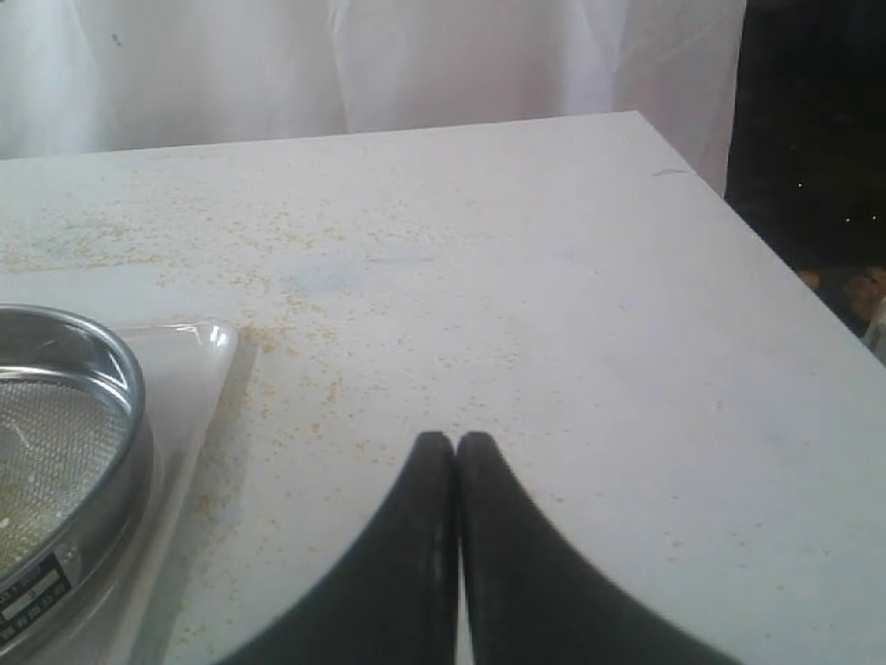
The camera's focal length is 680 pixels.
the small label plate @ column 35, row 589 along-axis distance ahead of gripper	93 millimetres
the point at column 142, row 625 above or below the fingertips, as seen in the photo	Below
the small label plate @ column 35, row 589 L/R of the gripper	Left
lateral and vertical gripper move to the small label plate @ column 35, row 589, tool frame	144 millimetres to the left / 105 millimetres down
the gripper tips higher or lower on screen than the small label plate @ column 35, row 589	Higher
